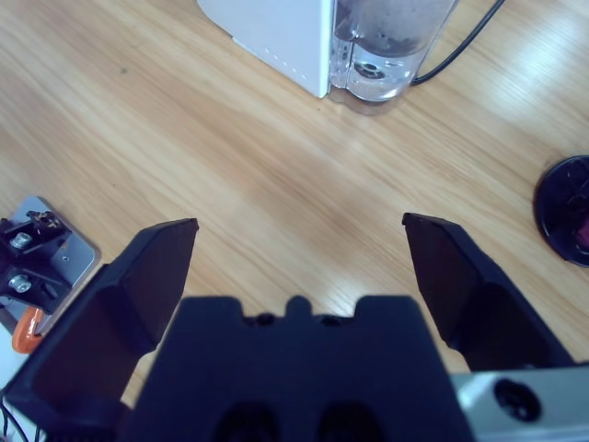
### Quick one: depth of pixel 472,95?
about 28.2 centimeters

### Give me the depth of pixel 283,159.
about 28.6 centimeters

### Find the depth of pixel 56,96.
about 31.1 centimeters

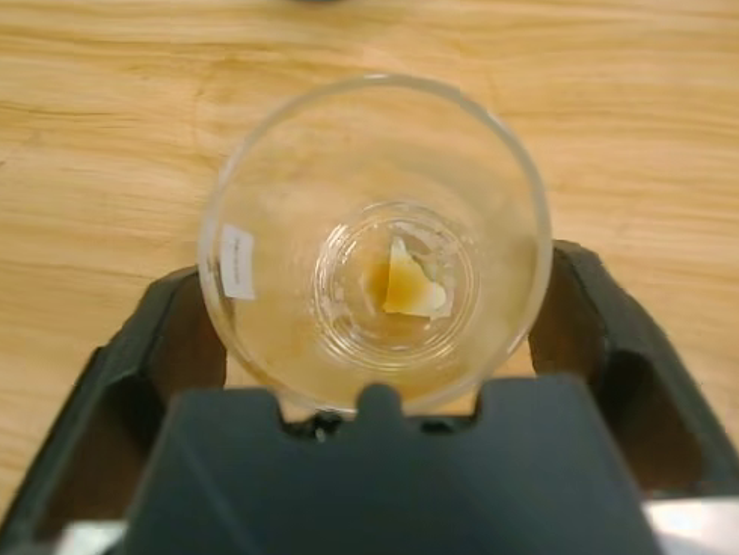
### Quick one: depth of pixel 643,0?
about 17.1 centimeters

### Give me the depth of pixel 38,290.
about 19.9 centimeters

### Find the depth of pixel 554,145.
about 17.0 centimeters

